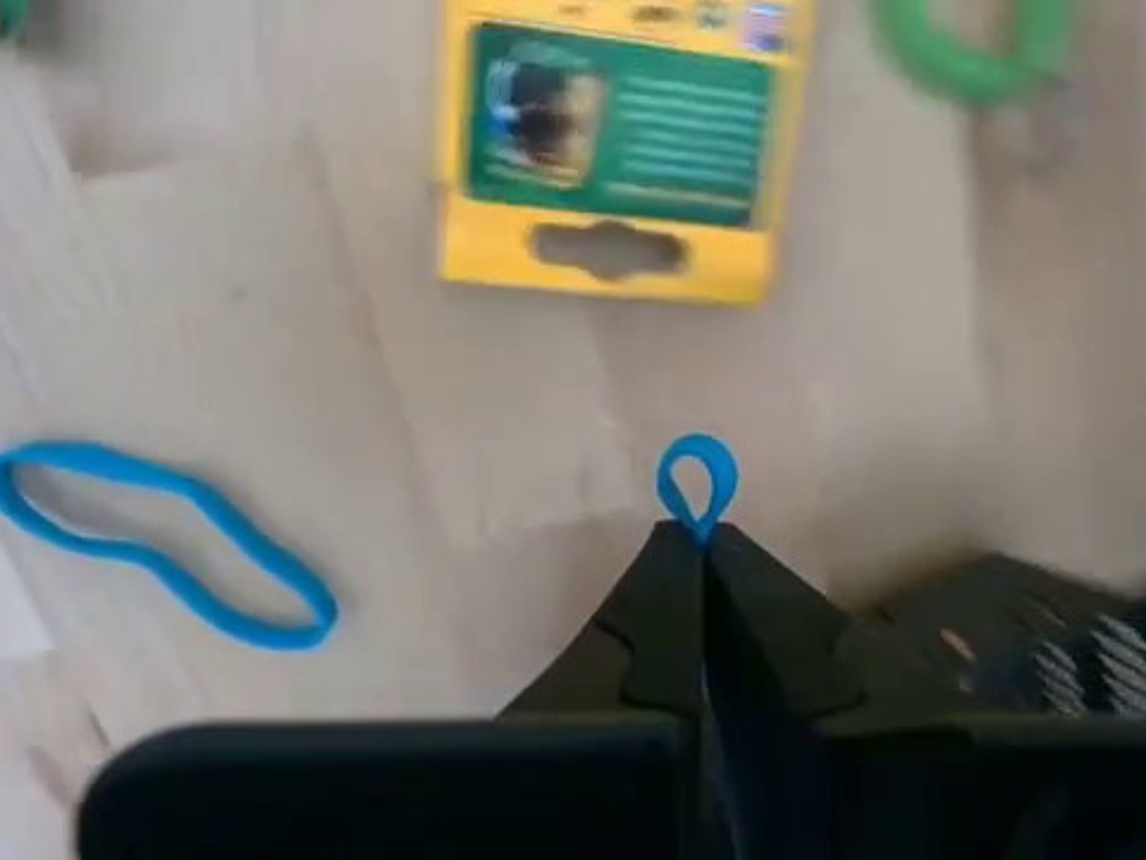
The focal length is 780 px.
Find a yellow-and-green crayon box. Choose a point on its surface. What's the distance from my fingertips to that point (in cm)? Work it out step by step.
Where the fingertips would meet: at (707, 559), depth ≈ 10.9 cm
Yellow-and-green crayon box: at (621, 99), depth ≈ 15.4 cm
Forward = object depth - fingertip depth = 15.4 - 10.9 = 4.5 cm
Right of the fingertips ≈ -1.3 cm
Down from the fingertips ≈ -8.4 cm
Total distance = √(forward² + right² + down²) = √(4.5² + (-1.3)² + (-8.4)²) = 9.6 cm
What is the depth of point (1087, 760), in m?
0.035
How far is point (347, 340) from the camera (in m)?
0.170
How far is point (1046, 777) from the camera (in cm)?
3.5
